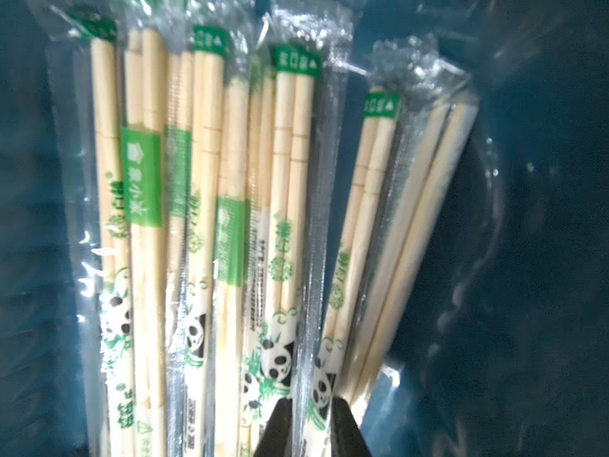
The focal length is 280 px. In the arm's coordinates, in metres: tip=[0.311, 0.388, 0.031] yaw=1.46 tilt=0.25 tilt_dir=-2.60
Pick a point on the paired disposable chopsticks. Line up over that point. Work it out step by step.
Paired disposable chopsticks: at (323, 373)
Spot straight below the gripper: (313, 400)
Error right in the picture ≈ 0.004 m
Error up in the picture ≈ 0.011 m
Picture right, in the arm's axes = (cos(yaw), sin(yaw)) = (cos(1.46), sin(1.46)) = (0.111, 0.994)
Picture up, in the arm's axes = (-sin(yaw), cos(yaw)) = (-0.994, 0.111)
Move = error right × picture right + error up × picture up = 0.004 × (0.111, 0.994) + 0.011 × (-0.994, 0.111) = (-0.010, 0.005) m
New position = tip + move = (0.311, 0.388) + (-0.010, 0.005) = (0.301, 0.393) m
Length of the move = √((-0.010)² + 0.005²) = 0.011 m
Lined up to begin with (within 0.02 m)? 0.011 < 0.02, so yes
